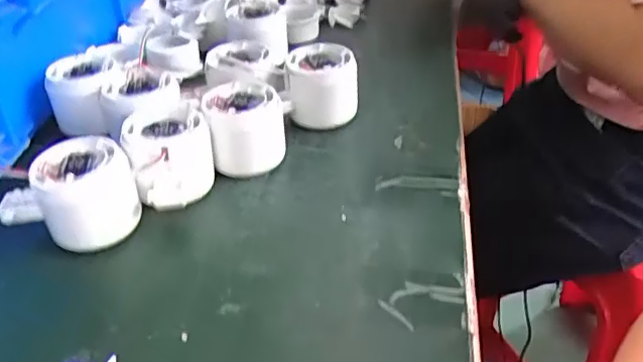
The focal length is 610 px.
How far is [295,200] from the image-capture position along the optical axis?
1.401 ft

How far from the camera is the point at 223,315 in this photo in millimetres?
340

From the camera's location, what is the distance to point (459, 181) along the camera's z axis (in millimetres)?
430

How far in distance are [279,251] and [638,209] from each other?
527mm

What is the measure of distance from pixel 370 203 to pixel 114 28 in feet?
1.131

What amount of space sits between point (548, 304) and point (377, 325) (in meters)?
1.084

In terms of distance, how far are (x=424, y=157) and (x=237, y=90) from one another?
0.147 m

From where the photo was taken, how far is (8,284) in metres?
0.364

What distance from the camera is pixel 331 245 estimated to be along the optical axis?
392 millimetres

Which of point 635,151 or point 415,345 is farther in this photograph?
point 635,151

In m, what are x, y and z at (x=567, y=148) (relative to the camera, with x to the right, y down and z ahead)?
(0.285, -0.037, 0.708)

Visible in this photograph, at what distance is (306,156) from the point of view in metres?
0.464

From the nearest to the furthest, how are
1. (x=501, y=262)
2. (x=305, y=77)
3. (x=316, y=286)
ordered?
(x=316, y=286) → (x=305, y=77) → (x=501, y=262)

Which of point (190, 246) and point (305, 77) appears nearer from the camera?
point (190, 246)

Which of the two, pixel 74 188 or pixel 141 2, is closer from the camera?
pixel 74 188

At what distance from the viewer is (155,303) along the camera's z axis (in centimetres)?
35.0

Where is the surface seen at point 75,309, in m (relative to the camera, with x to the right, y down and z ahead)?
(-0.138, 0.072, 0.347)

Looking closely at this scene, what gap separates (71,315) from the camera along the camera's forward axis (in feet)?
1.134

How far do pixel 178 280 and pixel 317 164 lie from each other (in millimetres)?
142

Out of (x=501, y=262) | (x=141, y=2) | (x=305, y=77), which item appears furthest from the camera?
(x=501, y=262)

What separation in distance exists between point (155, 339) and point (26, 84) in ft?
0.891

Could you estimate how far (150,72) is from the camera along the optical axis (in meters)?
0.482

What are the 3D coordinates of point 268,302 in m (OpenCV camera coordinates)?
(-0.030, 0.069, 0.349)
